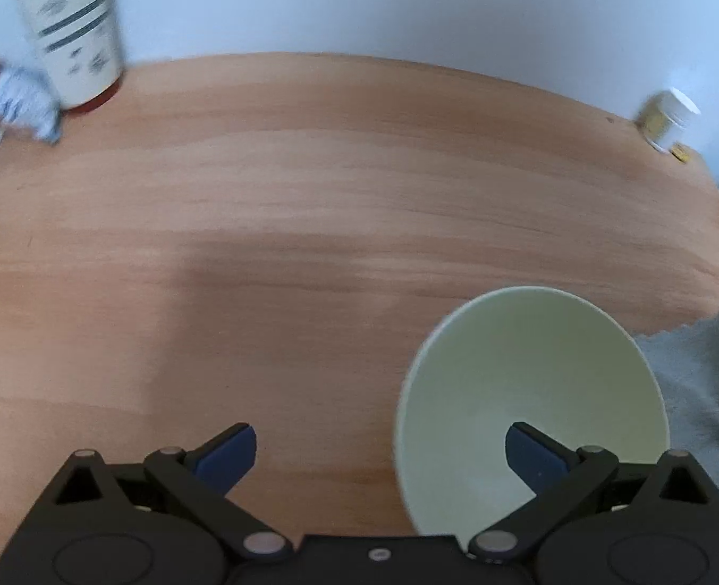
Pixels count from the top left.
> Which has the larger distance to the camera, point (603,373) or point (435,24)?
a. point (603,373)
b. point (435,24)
b
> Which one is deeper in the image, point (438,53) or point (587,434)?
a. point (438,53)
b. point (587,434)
a
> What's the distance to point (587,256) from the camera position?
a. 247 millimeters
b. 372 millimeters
a
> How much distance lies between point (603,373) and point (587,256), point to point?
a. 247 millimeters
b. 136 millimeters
b
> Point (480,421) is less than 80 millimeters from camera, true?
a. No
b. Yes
a
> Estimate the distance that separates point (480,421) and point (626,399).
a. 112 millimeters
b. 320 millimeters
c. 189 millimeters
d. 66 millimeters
d
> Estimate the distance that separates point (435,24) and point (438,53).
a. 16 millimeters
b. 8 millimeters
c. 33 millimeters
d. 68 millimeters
c
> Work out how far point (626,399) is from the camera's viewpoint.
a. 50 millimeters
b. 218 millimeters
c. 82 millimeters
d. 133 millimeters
d
